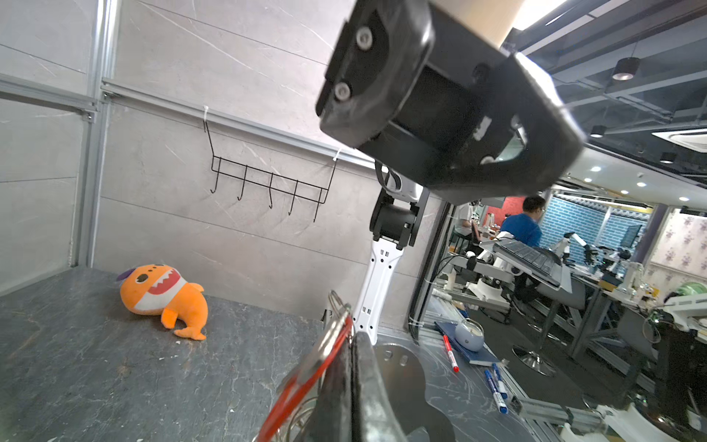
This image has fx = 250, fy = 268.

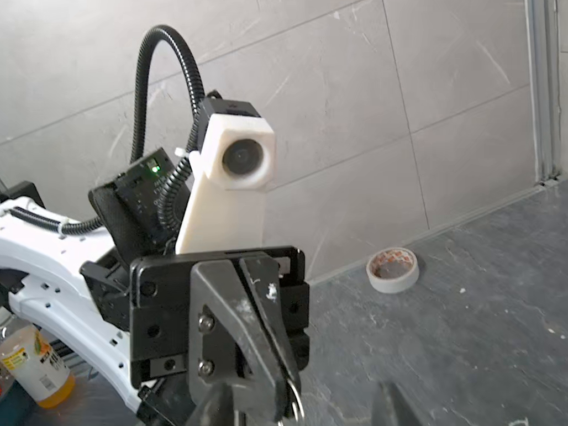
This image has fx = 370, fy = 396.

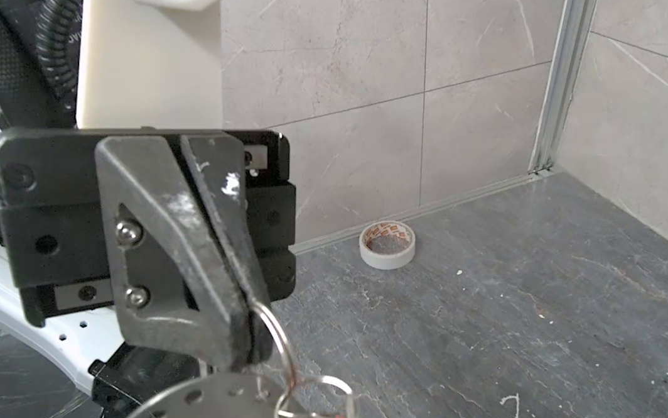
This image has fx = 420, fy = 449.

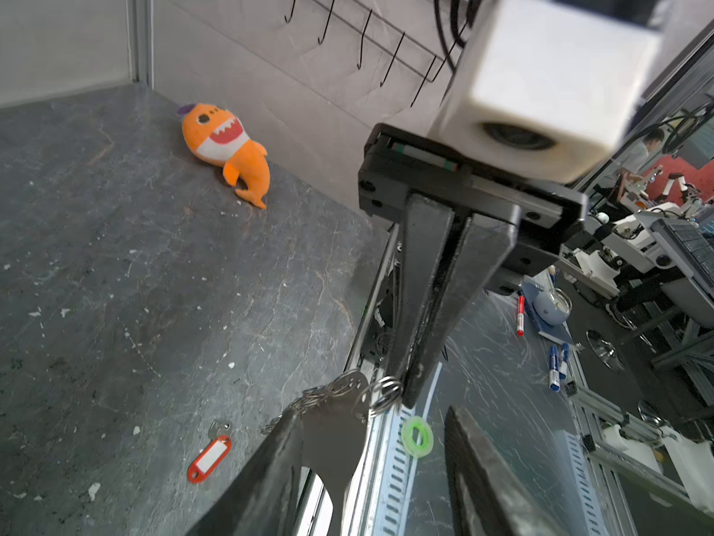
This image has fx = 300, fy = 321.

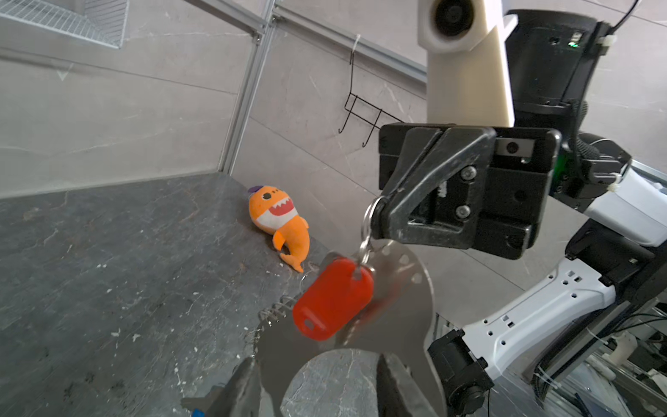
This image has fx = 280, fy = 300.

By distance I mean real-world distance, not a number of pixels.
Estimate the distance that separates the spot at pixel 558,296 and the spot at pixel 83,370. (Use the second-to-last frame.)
About 985 millimeters

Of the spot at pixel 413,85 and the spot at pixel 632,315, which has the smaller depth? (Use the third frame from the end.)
The spot at pixel 632,315

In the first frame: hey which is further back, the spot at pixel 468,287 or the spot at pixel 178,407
The spot at pixel 468,287

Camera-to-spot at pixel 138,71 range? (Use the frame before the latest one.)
About 754 millimeters

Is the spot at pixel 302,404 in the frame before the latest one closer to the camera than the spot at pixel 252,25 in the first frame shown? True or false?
True

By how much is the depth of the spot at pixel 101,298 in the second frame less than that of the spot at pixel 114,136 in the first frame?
342 millimeters

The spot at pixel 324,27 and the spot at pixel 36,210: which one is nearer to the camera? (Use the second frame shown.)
The spot at pixel 36,210

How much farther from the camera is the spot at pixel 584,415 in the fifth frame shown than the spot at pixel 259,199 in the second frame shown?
475 millimeters

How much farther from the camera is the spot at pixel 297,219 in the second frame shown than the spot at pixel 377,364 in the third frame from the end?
252 millimeters

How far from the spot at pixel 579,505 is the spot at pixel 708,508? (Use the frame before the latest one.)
About 336 millimeters

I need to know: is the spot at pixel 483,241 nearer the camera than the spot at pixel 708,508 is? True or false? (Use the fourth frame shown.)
True

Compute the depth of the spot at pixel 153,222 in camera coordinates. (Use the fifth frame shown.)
About 570 millimeters

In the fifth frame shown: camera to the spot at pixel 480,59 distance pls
About 162 millimeters

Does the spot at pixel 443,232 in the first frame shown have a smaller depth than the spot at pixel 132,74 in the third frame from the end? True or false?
False

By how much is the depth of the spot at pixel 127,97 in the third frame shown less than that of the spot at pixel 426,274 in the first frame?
632 millimeters

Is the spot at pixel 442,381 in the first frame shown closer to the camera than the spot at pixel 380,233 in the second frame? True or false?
True

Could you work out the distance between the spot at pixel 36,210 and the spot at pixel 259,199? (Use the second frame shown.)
About 324 millimeters

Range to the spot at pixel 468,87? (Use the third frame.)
About 766 millimeters

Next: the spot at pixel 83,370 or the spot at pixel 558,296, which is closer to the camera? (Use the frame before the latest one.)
The spot at pixel 83,370

